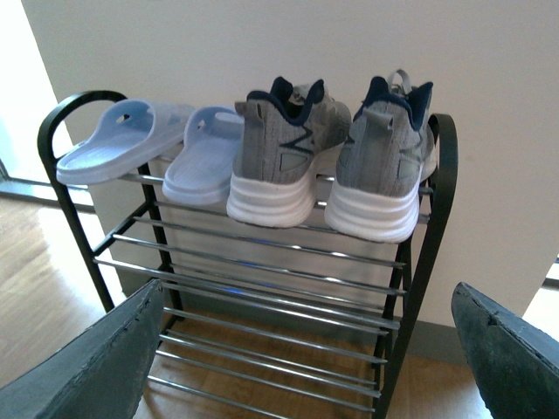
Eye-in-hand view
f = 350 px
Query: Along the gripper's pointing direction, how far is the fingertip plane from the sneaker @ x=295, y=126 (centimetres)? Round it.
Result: 21
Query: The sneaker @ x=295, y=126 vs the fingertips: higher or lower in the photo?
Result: higher
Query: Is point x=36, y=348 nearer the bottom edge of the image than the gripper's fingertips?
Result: yes
